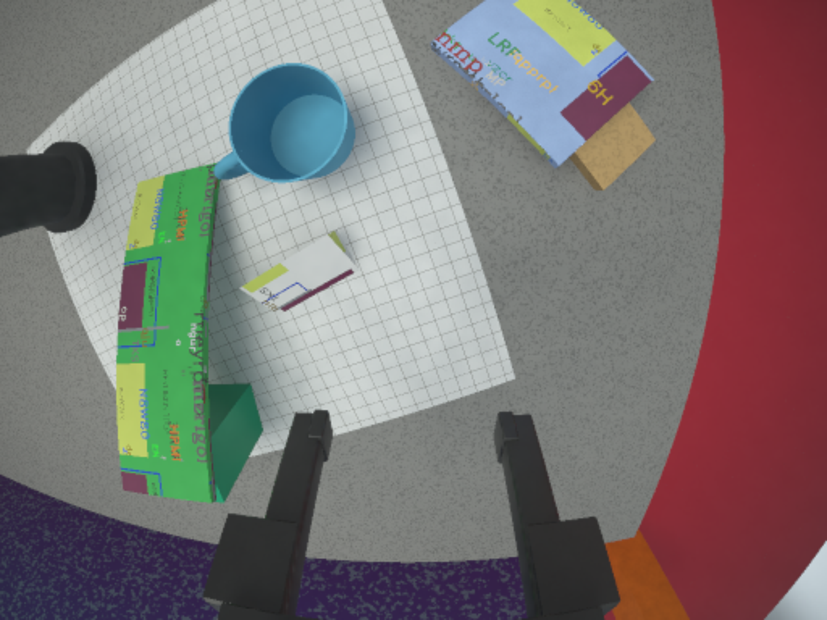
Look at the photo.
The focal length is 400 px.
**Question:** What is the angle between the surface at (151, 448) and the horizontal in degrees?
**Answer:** 29

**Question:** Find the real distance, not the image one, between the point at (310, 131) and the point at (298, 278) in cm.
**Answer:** 11.3

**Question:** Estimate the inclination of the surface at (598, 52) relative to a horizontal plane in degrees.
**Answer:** 10

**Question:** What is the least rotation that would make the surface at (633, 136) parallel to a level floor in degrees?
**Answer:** 0

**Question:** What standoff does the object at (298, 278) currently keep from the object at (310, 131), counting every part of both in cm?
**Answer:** 4.0

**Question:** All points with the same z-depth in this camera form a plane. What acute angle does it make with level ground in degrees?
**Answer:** 17

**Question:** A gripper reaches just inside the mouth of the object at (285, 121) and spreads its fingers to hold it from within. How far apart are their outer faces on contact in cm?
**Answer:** 7.3

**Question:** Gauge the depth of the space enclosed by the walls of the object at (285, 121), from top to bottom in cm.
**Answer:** 6.5

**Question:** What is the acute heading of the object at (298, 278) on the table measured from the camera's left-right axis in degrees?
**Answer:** 28

